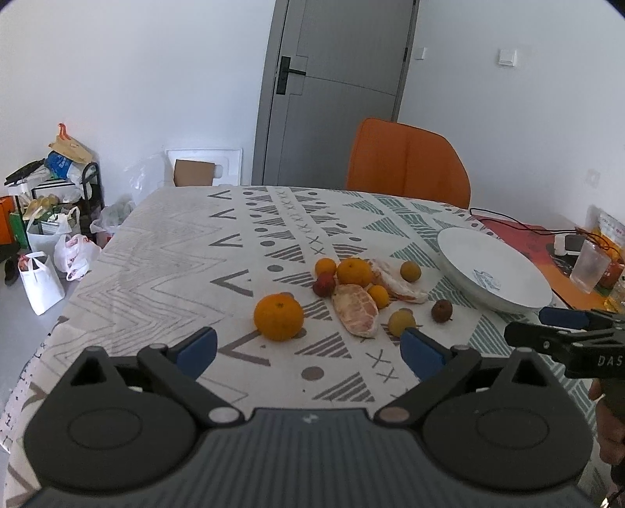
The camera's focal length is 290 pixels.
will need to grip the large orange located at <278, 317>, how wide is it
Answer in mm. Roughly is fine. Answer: 44mm.
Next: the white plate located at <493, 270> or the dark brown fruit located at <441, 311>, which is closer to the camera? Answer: The dark brown fruit.
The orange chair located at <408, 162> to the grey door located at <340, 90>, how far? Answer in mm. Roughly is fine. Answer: 973mm.
